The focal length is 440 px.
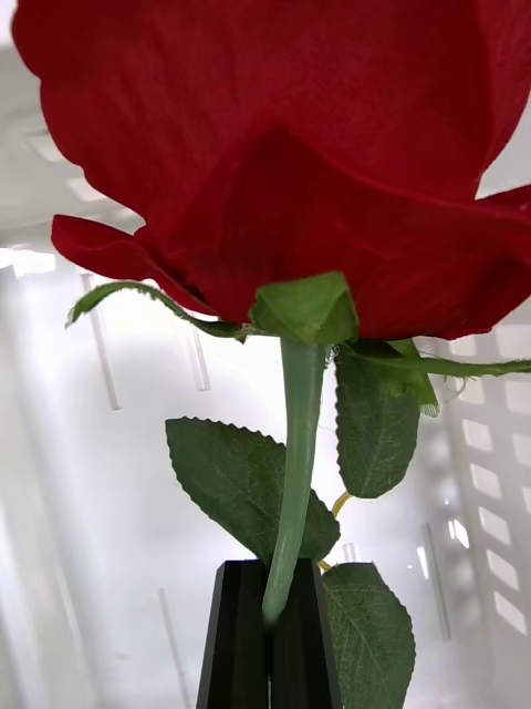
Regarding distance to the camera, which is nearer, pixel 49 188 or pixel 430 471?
pixel 49 188

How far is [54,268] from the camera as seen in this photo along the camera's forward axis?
0.744 ft

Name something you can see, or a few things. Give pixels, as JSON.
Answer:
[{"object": "green stem", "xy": [294, 465]}]

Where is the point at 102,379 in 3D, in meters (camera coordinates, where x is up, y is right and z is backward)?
(-0.012, -0.084, -0.231)

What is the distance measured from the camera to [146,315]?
0.753ft

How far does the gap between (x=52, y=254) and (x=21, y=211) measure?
0.03m

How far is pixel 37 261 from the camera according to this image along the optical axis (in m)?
0.23

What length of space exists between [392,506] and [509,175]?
17.4 cm

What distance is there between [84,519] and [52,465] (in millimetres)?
34

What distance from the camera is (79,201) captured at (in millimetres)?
211

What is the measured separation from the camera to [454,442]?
242 millimetres

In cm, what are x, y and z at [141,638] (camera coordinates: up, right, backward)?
(-15.7, -6.6, -24.0)

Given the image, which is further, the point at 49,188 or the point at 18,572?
the point at 18,572

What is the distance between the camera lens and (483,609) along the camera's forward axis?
24.9 centimetres

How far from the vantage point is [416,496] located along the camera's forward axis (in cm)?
24.5

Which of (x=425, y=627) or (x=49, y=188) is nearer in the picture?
(x=49, y=188)

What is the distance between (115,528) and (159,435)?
5.7 cm

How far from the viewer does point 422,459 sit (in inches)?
9.58
